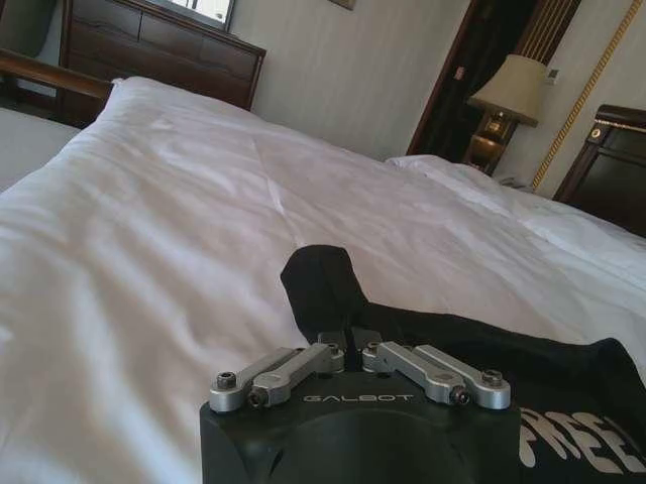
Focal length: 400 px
Please identify which of the surface at x=36, y=110 and the surface at x=340, y=126 is nearest the camera.
Options: the surface at x=36, y=110 | the surface at x=340, y=126
Answer:
the surface at x=36, y=110
Compared with the surface at x=9, y=277, is the surface at x=577, y=53 closer to the camera?
Options: Yes | No
Answer:
No
Less than 10 centimetres from the camera: is that where the surface at x=575, y=424 is?
Options: Yes | No
Answer:
No
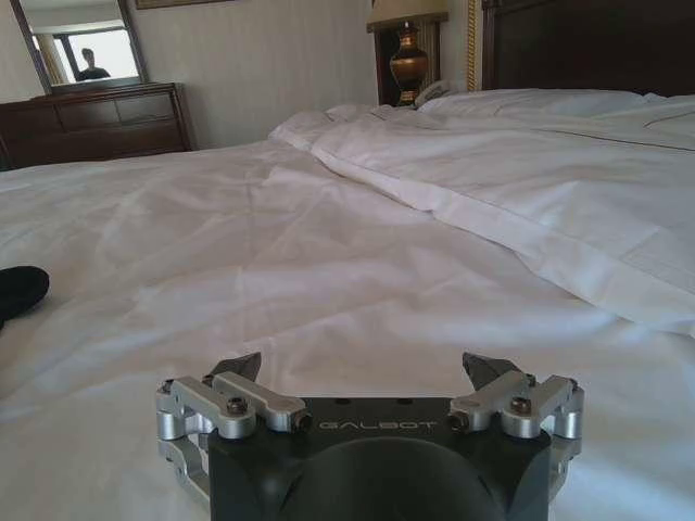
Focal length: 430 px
Please identify which of the surface at x=263, y=138 and the surface at x=64, y=360 is nearest the camera.
Options: the surface at x=64, y=360 | the surface at x=263, y=138
Answer:
the surface at x=64, y=360
Compared with the surface at x=51, y=384, is the surface at x=142, y=98 closer to the camera?
Options: No | Yes
Answer:
No
Less than 63 centimetres from the camera: is that where the surface at x=429, y=301 is?
Options: Yes | No
Answer:
Yes
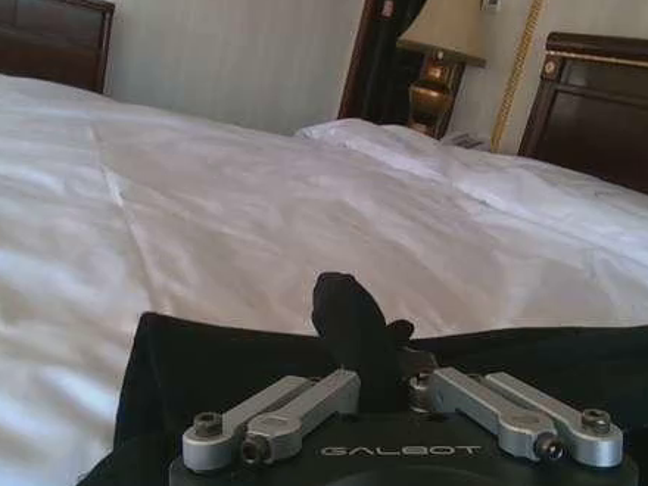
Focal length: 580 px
Please identify which of the surface at x=27, y=433 and the surface at x=280, y=34 is nearest the camera.
Options: the surface at x=280, y=34 | the surface at x=27, y=433
Answer:
the surface at x=27, y=433
Compared with the surface at x=601, y=114, is the surface at x=2, y=58 closer to the camera?
Options: No | Yes
Answer:
No
Less than 180 centimetres from the camera: is that where the surface at x=564, y=46 is?
Options: Yes | No
Answer:
No
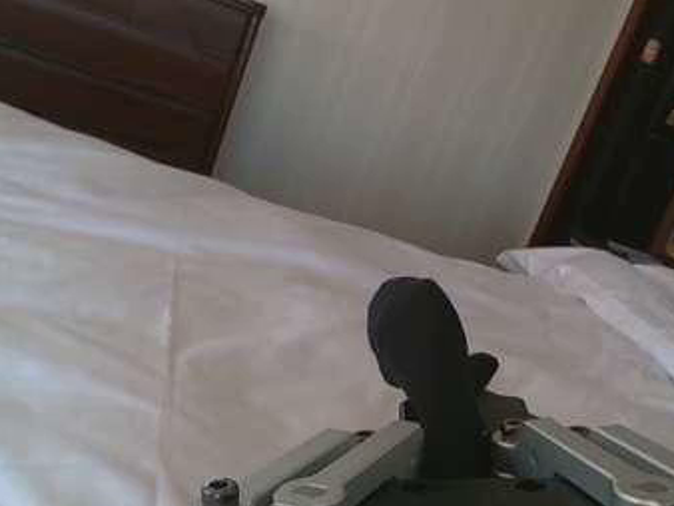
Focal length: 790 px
Please identify which of the surface at x=140, y=190 and the surface at x=190, y=32 is nearest the camera.
Options: the surface at x=190, y=32 | the surface at x=140, y=190
Answer:
the surface at x=140, y=190
Compared with the surface at x=485, y=104, is the surface at x=136, y=417 closer to the camera?
Options: No | Yes
Answer:
Yes
Less than 680 centimetres from the camera: is that where the surface at x=234, y=114 is?
Options: Yes | No
Answer:
Yes
